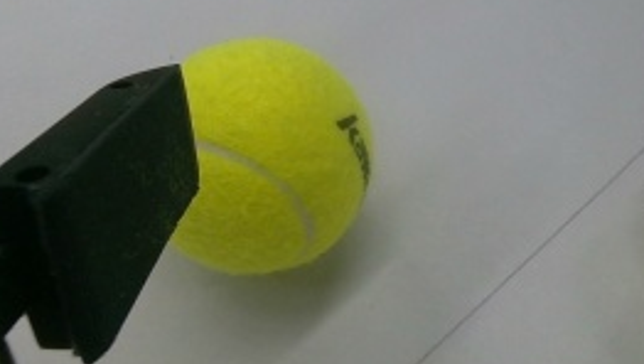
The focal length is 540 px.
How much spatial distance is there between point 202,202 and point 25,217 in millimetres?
66

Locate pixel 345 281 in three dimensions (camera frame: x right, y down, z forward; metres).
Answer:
(0.008, 0.031, 0.171)

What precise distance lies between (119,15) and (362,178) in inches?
5.67

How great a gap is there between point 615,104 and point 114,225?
0.20 metres

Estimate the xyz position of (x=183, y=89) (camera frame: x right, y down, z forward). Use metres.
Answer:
(-0.023, -0.016, 0.094)

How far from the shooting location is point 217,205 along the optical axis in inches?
5.14

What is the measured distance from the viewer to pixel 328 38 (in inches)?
8.75

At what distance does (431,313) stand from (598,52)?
5.48 inches

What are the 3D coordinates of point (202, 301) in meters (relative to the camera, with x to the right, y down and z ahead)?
(-0.035, 0.035, 0.170)

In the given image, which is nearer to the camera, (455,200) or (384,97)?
(455,200)

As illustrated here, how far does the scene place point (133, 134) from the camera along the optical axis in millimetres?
81

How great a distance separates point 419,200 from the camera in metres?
0.18

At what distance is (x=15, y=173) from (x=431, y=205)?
0.450 feet

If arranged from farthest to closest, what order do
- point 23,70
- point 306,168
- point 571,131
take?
point 23,70 → point 571,131 → point 306,168

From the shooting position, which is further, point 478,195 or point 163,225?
point 478,195

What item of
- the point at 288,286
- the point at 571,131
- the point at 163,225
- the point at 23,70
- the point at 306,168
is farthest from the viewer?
the point at 23,70

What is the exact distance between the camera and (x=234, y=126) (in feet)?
0.42

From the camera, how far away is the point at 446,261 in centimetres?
17.3

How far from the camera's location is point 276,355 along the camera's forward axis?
0.16 m

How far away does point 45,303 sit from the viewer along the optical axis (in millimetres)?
71

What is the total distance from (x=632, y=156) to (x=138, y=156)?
181 mm

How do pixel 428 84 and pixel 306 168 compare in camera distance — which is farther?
pixel 428 84

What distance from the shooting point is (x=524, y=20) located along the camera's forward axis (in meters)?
0.23
